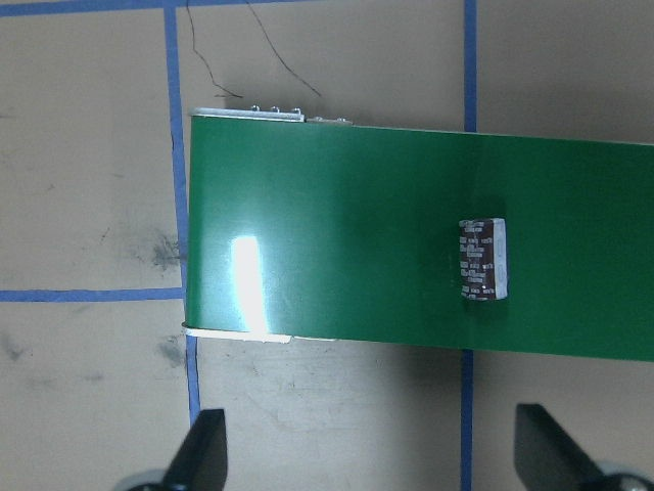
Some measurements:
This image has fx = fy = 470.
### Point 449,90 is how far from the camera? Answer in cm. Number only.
38.6

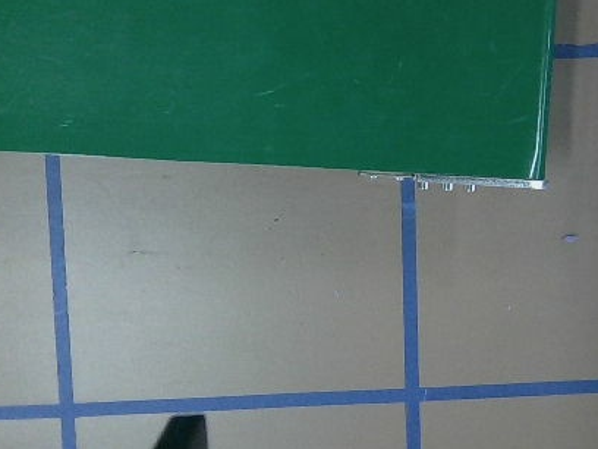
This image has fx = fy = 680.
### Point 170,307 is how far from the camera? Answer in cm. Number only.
50.4

